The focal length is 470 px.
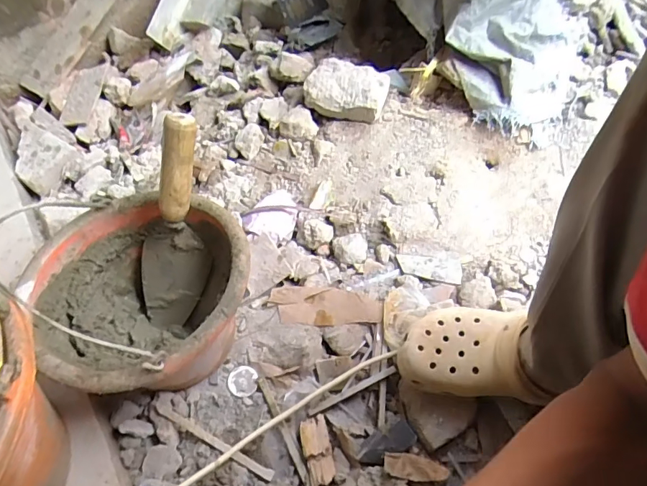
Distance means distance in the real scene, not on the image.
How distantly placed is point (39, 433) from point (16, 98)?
862 millimetres

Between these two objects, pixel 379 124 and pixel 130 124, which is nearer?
pixel 379 124

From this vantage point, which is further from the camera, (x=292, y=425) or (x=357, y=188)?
(x=357, y=188)

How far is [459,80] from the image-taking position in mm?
787

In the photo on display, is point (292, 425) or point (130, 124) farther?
point (130, 124)

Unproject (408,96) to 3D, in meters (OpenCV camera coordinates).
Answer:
(0.152, -0.261, 0.839)

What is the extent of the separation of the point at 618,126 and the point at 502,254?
404 millimetres

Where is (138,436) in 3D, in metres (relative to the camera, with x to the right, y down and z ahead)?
(-0.219, 0.229, 0.555)

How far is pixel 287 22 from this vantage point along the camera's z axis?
97.6 centimetres

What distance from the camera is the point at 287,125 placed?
0.830 m

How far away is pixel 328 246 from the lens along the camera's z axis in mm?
729

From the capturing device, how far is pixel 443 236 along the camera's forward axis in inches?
27.73

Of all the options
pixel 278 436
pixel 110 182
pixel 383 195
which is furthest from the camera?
pixel 110 182

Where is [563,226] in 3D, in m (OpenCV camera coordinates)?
(0.196, -0.014, 0.384)

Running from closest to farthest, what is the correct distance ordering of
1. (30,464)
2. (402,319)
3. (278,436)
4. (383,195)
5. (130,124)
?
(30,464)
(278,436)
(402,319)
(383,195)
(130,124)

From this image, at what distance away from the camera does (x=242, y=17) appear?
1.037 metres

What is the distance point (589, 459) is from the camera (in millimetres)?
297

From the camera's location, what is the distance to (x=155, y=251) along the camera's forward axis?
1.999 feet

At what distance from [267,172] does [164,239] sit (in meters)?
0.274

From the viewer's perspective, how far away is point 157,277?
0.621 m

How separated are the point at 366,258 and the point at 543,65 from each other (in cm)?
43.1

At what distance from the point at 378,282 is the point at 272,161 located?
307mm

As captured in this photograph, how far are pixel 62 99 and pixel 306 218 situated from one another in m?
0.629
